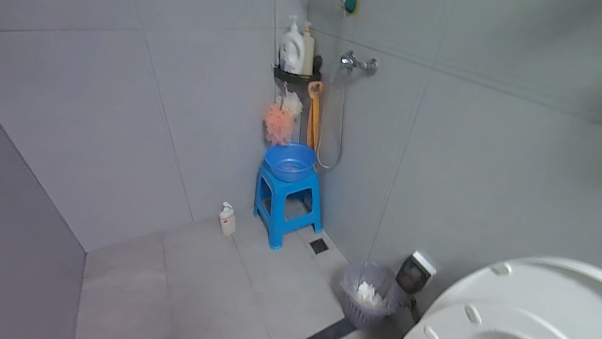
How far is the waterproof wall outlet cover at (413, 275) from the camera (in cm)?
109.6
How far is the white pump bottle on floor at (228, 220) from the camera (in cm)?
175.3
